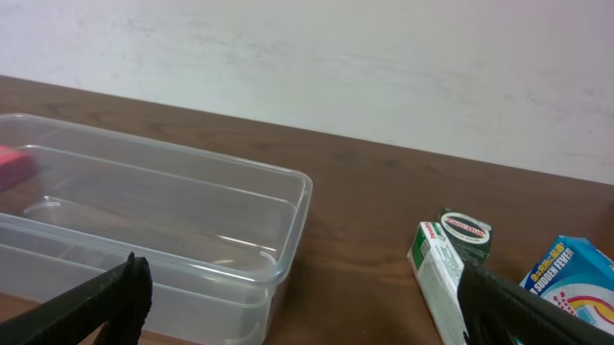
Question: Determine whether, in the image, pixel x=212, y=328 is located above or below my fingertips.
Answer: In the image, pixel x=212, y=328 is below the fingertips.

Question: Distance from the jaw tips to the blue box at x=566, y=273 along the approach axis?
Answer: About 11.8 centimeters along the axis.

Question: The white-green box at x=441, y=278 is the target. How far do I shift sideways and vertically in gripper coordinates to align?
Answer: The alignment correction needed for the white-green box at x=441, y=278 in the gripper's own frame is 12.0 centimeters to the right and 12.7 centimeters down.

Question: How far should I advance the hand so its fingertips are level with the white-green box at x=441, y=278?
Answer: Looks like 13.7 centimeters.

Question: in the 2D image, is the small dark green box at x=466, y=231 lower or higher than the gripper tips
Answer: The small dark green box at x=466, y=231 is higher in the 2D image.

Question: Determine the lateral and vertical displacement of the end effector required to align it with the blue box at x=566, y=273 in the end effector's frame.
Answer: The in-plane displacement from the gripper axis to the blue box at x=566, y=273 amounts to 20.7 centimeters to the right and 10.4 centimeters down.

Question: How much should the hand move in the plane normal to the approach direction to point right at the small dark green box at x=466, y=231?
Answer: Move the gripper 19.0 centimeters to the right and 14.5 centimeters down.

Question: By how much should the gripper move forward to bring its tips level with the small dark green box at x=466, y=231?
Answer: 23.2 centimeters from the fingertips.

